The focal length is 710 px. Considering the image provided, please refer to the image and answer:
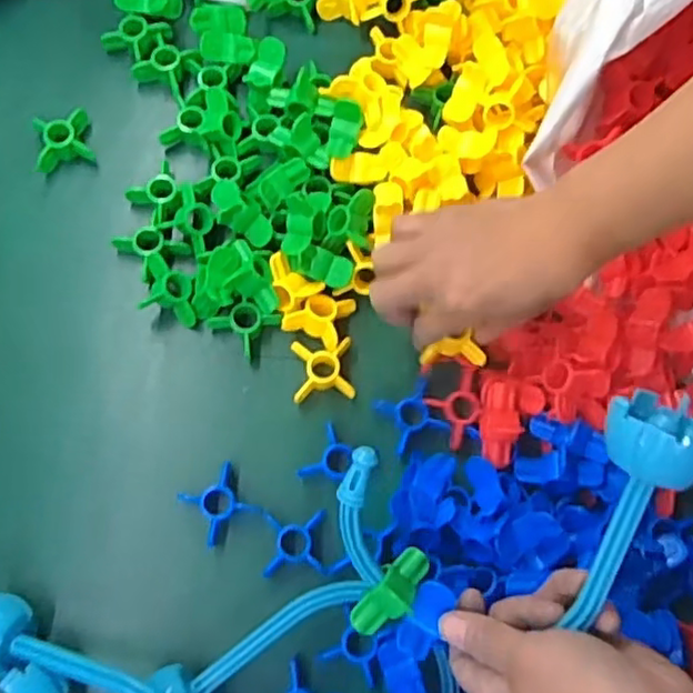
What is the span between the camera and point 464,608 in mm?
390

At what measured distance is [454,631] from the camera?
37.8 cm

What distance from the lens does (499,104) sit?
0.51m

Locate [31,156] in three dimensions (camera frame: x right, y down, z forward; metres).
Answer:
(-0.242, -0.146, 0.542)

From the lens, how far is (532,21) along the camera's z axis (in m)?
0.52

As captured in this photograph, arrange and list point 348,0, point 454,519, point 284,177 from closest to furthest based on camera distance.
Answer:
point 454,519
point 284,177
point 348,0

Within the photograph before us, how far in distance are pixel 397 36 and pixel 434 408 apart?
0.30 metres

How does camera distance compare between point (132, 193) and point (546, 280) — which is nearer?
point (546, 280)

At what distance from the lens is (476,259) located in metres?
0.40

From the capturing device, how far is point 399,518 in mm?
454

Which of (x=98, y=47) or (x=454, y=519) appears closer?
(x=454, y=519)

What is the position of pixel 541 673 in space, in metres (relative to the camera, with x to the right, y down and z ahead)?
(0.090, 0.151, 0.326)

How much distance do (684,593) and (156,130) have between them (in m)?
0.50

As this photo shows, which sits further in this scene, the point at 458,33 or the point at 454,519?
the point at 458,33

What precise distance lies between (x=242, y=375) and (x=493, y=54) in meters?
0.29

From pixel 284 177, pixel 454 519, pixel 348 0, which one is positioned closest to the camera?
pixel 454 519

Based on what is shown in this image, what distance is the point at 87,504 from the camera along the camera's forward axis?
48.4 cm

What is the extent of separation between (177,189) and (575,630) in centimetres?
38.5

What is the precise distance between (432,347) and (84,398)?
0.24 m

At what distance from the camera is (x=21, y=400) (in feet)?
1.62

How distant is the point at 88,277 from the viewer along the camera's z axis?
0.52m

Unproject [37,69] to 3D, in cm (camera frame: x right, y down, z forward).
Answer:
(-24.4, -21.9, 55.8)

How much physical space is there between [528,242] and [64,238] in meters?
0.34
